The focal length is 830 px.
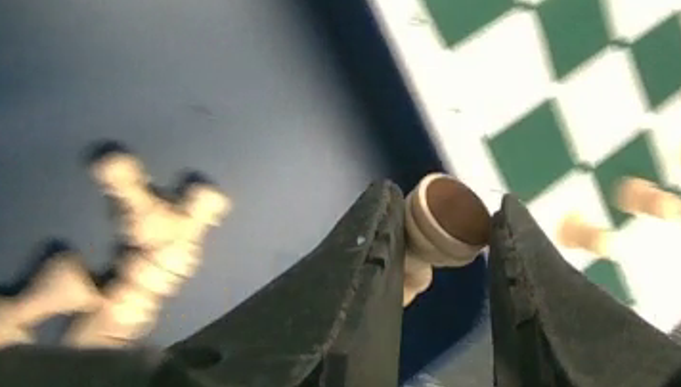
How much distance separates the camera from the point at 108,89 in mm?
255

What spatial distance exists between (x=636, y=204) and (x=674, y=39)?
0.071 metres

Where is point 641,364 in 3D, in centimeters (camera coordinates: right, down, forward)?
(2.6, 1.5, 7.0)

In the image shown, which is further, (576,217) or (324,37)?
(576,217)

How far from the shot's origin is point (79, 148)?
0.840 ft

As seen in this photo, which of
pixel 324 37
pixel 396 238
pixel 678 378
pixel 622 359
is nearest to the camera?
pixel 678 378

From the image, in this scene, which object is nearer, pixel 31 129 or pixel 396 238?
pixel 396 238

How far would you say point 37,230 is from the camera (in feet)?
0.847

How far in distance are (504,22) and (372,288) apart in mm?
219

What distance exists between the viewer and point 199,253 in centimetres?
27.6

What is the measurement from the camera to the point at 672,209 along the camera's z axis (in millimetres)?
329

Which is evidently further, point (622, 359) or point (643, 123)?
point (643, 123)

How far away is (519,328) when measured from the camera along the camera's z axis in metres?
0.086

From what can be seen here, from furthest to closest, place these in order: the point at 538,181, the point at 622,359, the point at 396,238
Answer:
the point at 538,181
the point at 396,238
the point at 622,359

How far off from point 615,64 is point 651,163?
49 millimetres

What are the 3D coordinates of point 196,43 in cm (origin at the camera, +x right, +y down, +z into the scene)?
(-4.4, -4.7, 26.0)

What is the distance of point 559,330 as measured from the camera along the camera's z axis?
0.082m

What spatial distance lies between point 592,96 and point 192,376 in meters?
0.304

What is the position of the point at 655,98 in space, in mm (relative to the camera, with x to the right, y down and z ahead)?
(132, -39, 332)

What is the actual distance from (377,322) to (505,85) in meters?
0.226

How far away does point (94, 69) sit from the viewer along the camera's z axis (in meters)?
0.252

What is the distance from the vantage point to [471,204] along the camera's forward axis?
0.479 feet

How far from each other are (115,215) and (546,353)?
20.8 centimetres
